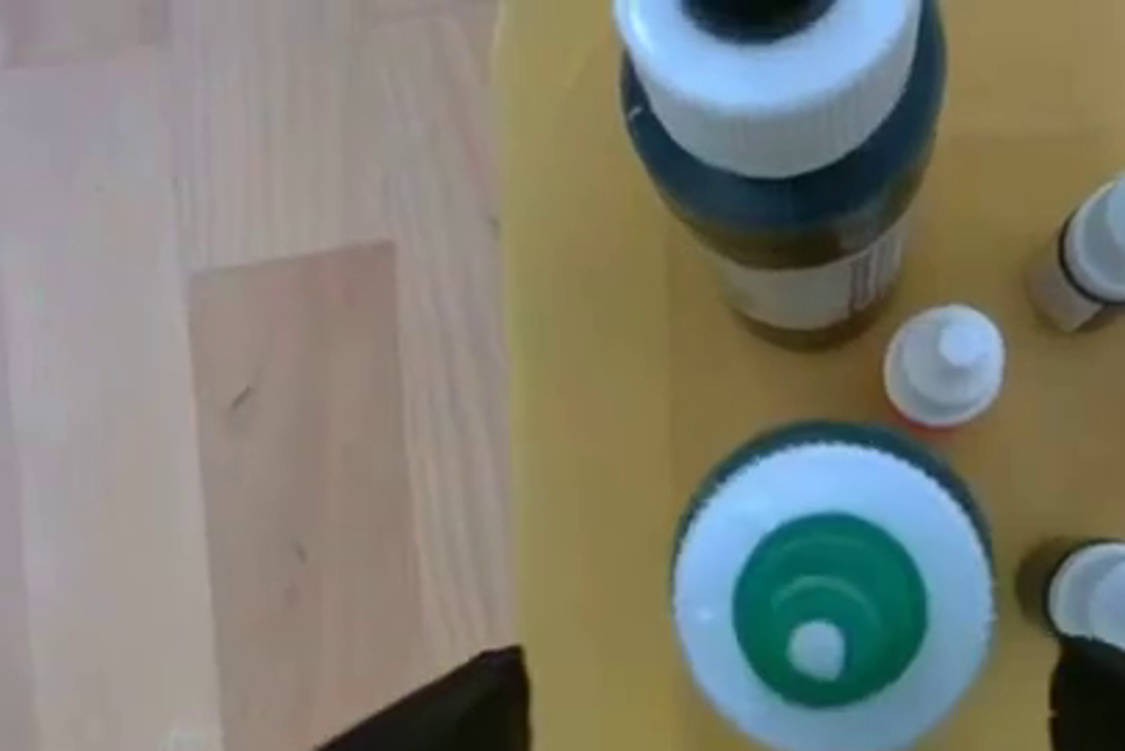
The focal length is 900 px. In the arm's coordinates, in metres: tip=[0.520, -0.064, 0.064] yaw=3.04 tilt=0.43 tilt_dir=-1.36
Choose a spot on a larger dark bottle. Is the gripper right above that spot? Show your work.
Larger dark bottle: pixel (774, 126)
Going straight down, the gripper lands at: (783, 664)
Gap right in the image ≈ 0.001 m
Gap up in the image ≈ 0.053 m
Image right, in the arm's axes = (cos(yaw), sin(yaw)) = (cos(3.04), sin(3.04)) = (-0.995, 0.101)
Image up, in the arm's axes = (-sin(yaw), cos(yaw)) = (-0.101, -0.995)
Move = gap right · image right + gap up · image up = 0.001 · (-0.995, 0.101) + 0.053 · (-0.101, -0.995) = (-0.006, -0.053) m
Goal = tip + move = (0.520, -0.064) + (-0.006, -0.053) = (0.514, -0.117) m
Length of the move = √((-0.006)² + (-0.053)²) = 0.053 m
Lined up (within 0.02 m)? 0.053 ≥ 0.02, so no
